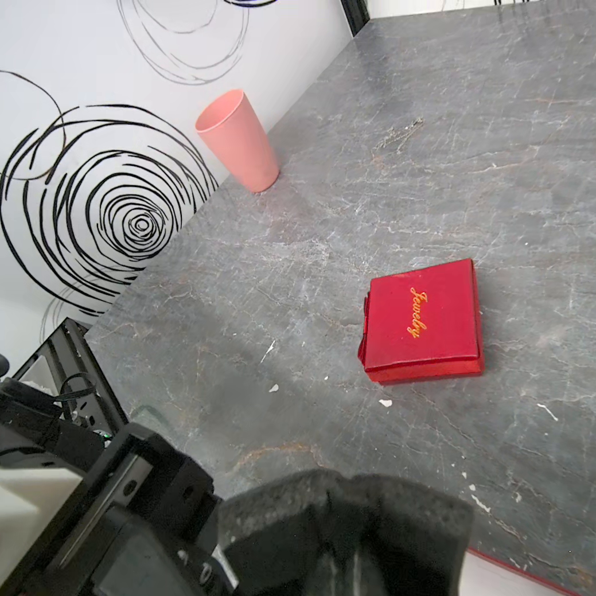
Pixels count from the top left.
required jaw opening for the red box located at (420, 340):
0.09 metres.
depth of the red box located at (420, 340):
0.29 metres.
